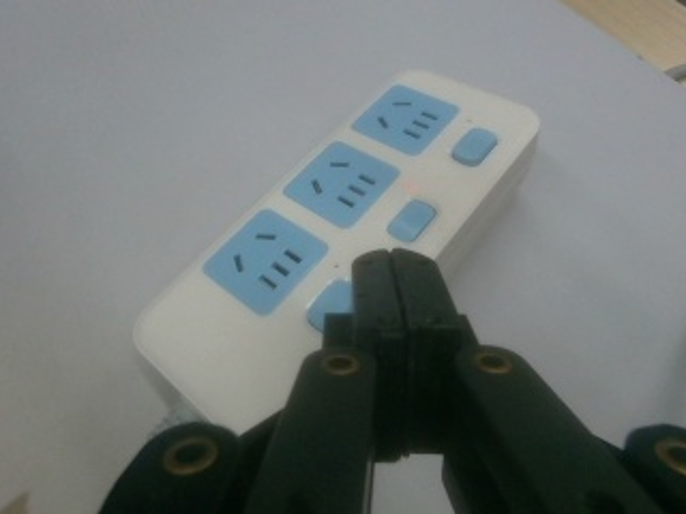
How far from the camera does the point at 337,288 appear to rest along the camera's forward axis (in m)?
0.155

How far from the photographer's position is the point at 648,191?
0.222 meters

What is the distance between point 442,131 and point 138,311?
142 millimetres

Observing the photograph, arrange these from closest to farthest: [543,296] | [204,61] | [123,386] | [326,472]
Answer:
[326,472]
[123,386]
[543,296]
[204,61]

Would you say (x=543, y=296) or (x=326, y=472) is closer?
(x=326, y=472)

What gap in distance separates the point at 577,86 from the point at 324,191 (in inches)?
6.49

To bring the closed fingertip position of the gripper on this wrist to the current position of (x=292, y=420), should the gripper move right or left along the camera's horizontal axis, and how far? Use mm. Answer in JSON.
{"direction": "left", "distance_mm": 17}

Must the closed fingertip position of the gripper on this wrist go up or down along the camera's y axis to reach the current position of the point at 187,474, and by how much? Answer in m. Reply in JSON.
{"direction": "down", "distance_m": 0.019}

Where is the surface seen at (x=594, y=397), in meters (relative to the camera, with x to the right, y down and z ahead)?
(0.099, 0.055, 0.181)

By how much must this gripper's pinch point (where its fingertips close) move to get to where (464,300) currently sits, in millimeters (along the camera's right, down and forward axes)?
(41, 12, 83)

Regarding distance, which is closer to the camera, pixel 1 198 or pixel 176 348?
pixel 176 348

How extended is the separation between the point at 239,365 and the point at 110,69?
0.182 metres

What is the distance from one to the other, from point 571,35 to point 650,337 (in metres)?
0.175

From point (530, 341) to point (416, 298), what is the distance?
0.120 metres

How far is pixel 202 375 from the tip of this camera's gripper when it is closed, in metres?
0.070

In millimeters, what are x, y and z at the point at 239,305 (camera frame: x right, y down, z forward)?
(-35, 16, 156)

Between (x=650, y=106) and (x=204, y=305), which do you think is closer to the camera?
(x=204, y=305)

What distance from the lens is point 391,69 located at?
246 millimetres

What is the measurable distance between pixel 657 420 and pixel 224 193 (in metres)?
0.202

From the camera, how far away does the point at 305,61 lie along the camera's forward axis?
0.807 feet

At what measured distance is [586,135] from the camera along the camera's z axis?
23.4 cm

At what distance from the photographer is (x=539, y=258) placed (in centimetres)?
20.5

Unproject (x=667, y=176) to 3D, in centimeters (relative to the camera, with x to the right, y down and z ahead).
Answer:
(16.0, -4.0, 22.6)

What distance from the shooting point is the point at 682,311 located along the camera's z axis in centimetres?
19.8

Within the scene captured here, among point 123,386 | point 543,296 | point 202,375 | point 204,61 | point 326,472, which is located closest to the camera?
point 326,472

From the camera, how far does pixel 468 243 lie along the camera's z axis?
0.182 metres

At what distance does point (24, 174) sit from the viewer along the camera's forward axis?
21.1cm
